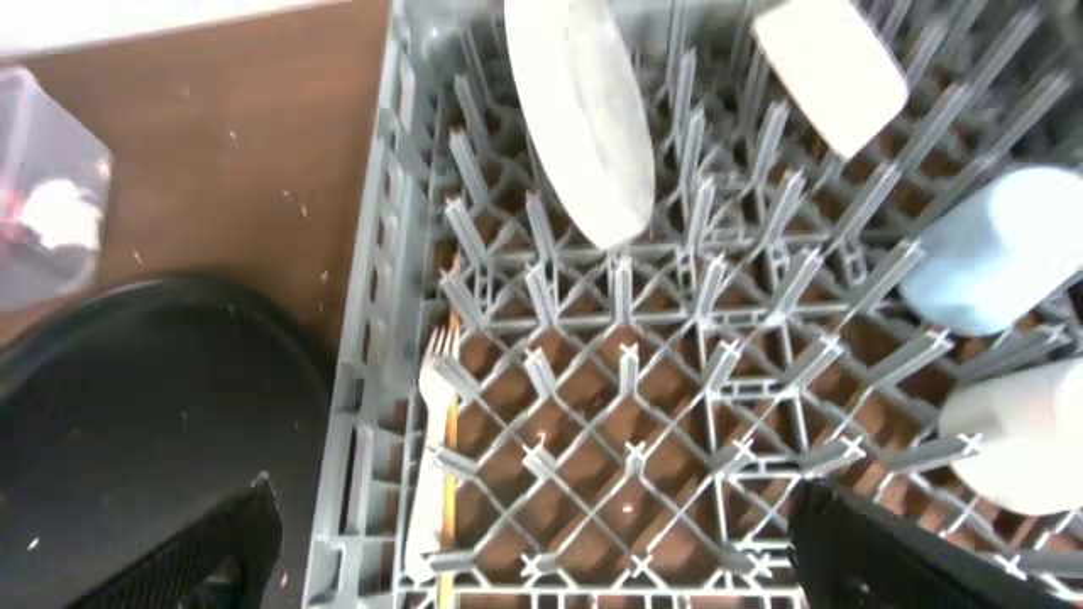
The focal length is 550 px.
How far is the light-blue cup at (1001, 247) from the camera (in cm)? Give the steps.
Actual size ≈ 6.8 cm
Edges: (963, 200), (1043, 300)
Size in pixels = √((1043 − 963)² + (300 − 200)²) = 128 px
Distance = focal length × actual size / size in pixels = 550 × 6.8 / 128 = 29.2 cm
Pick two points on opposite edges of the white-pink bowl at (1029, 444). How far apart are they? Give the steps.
Actual size ≈ 7.0 cm
Edges: (1011, 376), (1011, 508)
Size in pixels = 508 − 376 = 132 px
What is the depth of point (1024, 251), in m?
0.278
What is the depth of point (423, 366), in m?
0.371
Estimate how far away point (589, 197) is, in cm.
29.4
